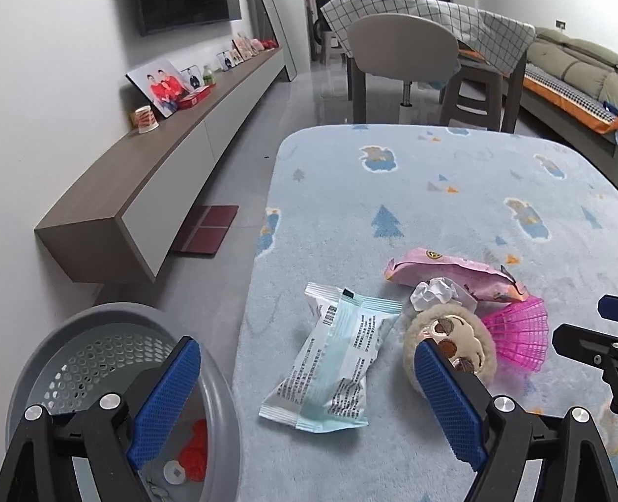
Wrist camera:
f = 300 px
**Is it the spot at pixel [274, 48] or the pale blue packet near [335, 366] that's farther from the camera?
(a) the pale blue packet near [335, 366]
(b) the spot at pixel [274, 48]**
(b)

**Estimate the camera's range to the bin near [111, 353].
(a) 12 cm
(b) 18 cm
(c) 27 cm**
(c)

**does the camera sit more than 600 cm from the spot at pixel [308, 12]
(a) No
(b) Yes**
(a)

**So how far is the bin near [111, 353] from the spot at pixel [327, 91]?
(a) 373 cm
(b) 539 cm
(c) 258 cm**
(c)

